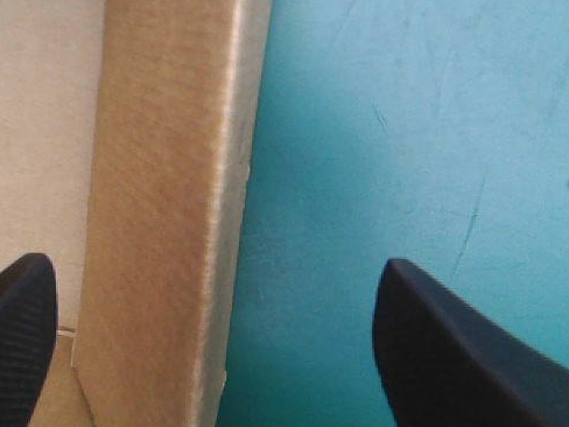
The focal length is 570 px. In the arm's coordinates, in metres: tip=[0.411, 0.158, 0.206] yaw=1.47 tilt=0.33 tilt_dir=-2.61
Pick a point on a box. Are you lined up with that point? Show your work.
Box: pixel (43, 47)
Going straight down, the gripper lands at: (268, 199)
Gap right in the picture: about -0.096 m
Gap up in the picture: about 0.060 m
Picture right, in the arm's axes = (cos(yaw), sin(yaw)) = (cos(1.47), sin(1.47)) = (0.101, 0.995)
Picture up, in the arm's axes = (-sin(yaw), cos(yaw)) = (-0.995, 0.101)
Move = gap right * picture right + gap up * picture up = -0.096 * (0.101, 0.995) + 0.060 * (-0.995, 0.101) = (-0.069, -0.089) m
New position = tip + move = (0.411, 0.158) + (-0.069, -0.089) = (0.342, 0.069) m
Length of the move = sqrt((-0.069)^2 + (-0.089)^2) = 0.113 m
Lined up (within 0.02 m)? 0.113 >= 0.02, so no
